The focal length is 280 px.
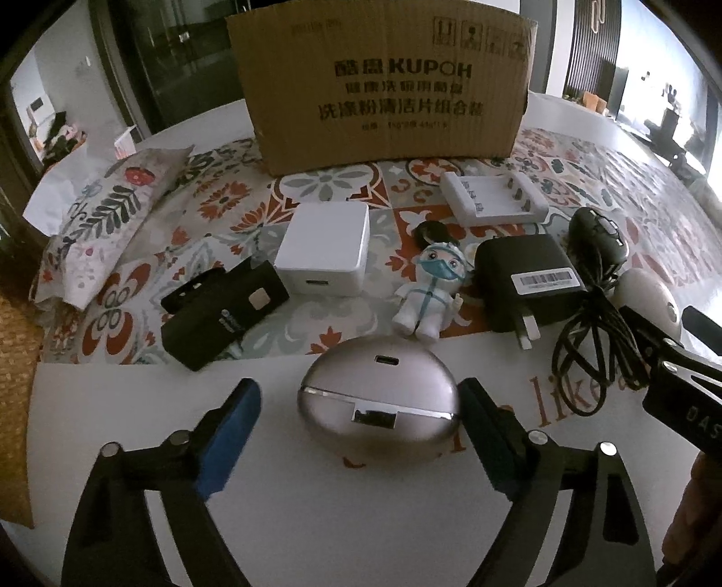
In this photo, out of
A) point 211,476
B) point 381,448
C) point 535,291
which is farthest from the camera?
point 535,291

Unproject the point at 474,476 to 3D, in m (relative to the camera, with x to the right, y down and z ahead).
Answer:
(0.050, 0.073, 0.096)

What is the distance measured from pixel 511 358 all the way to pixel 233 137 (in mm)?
390

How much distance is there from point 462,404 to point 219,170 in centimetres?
29.9

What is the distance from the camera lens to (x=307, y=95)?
150 mm

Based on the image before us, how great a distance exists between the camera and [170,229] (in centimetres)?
20.0

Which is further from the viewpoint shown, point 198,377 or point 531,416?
point 198,377

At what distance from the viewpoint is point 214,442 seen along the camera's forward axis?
6.7 cm

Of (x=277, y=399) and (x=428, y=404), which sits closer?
(x=428, y=404)

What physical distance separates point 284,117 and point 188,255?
124 millimetres

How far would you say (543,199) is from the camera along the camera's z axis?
0.514 feet

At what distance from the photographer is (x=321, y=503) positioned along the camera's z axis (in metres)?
0.096

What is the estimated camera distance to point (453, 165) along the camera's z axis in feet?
0.683

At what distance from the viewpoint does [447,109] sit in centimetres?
16.4

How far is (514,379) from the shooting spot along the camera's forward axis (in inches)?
4.55

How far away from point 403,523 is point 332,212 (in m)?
0.159

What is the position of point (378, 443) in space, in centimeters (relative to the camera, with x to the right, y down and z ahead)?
(0.7, 4.6, 8.6)

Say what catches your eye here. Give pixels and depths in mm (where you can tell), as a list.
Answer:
- tangled cable (596, 307)
- silver oval earbud case (379, 407): 88 mm
- masked figurine (429, 289): 123 mm
- black block (221, 312): 121 mm
- black adapter (528, 280): 109 mm
- white charger cube (325, 255): 133 mm
